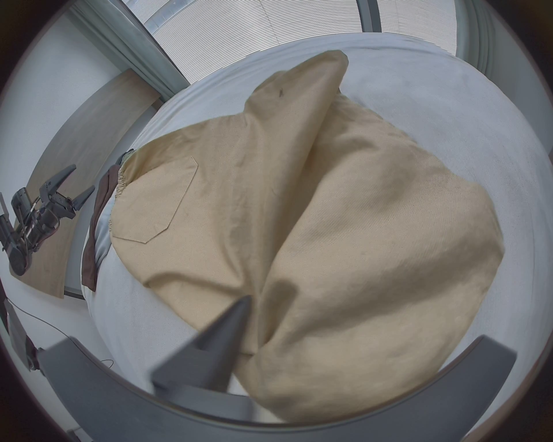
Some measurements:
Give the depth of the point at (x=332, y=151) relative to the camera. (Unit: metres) 0.104m
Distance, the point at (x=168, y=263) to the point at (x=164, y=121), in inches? 25.1in
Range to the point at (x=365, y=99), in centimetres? 12.7cm
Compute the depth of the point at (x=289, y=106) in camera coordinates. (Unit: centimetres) 10.5cm
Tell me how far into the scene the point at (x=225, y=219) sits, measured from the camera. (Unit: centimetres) 11.9cm
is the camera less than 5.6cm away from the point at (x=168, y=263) no
